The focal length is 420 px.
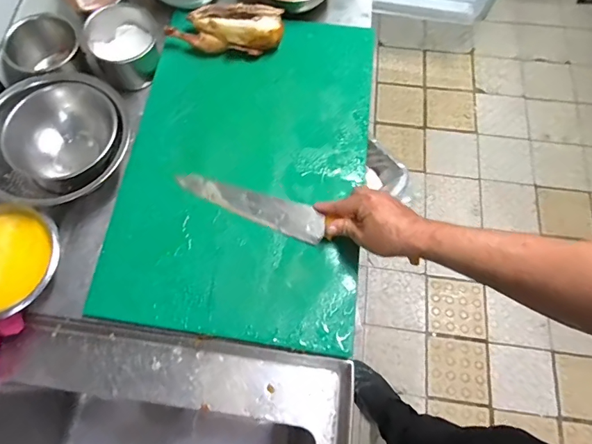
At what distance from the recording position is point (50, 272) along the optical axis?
1.821 feet

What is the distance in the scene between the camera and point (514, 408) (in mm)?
1415

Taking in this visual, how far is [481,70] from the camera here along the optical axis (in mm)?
1939

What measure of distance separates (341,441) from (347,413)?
0.121ft

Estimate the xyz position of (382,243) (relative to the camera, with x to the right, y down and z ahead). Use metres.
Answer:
(0.109, 0.028, 0.558)

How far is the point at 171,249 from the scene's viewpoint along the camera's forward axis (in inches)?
24.27

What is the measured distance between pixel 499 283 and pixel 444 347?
3.545 feet

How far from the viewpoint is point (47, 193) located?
64.6 cm

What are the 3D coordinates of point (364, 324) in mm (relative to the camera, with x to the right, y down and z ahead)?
(231, 353, 1480)

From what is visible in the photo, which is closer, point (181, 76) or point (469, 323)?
point (181, 76)

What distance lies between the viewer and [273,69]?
0.757 meters

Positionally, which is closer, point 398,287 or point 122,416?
point 122,416

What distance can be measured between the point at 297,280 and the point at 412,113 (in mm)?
1404

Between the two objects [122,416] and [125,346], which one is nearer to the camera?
[125,346]

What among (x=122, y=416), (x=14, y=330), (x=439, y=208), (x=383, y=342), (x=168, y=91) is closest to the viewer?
(x=14, y=330)

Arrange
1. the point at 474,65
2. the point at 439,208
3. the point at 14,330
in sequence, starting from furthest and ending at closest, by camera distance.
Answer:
the point at 474,65 → the point at 439,208 → the point at 14,330

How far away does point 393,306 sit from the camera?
4.919 ft

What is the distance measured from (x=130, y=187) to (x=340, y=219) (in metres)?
0.332

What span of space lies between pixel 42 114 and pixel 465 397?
142.6 cm

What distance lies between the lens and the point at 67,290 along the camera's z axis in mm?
593

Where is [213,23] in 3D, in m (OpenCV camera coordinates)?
(-0.144, -0.342, 0.726)

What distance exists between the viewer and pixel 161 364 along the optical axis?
23.13 inches

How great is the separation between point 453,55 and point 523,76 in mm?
303
